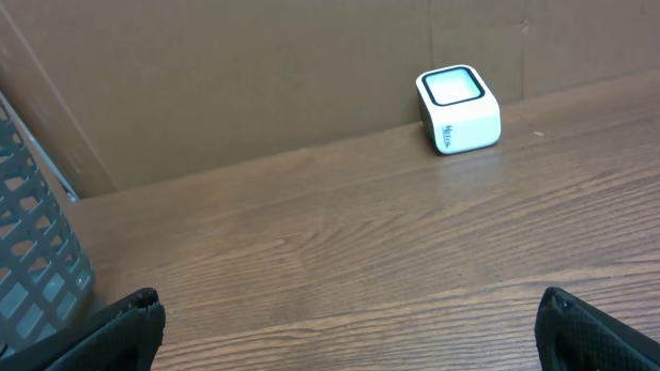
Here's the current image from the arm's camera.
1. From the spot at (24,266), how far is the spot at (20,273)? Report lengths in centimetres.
0.6
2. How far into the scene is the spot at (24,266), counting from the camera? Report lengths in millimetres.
274
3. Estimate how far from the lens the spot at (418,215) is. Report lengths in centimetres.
39.0
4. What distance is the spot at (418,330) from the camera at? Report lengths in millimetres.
268
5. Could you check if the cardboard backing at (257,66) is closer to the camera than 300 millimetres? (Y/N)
N
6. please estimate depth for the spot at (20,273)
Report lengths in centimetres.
27.0
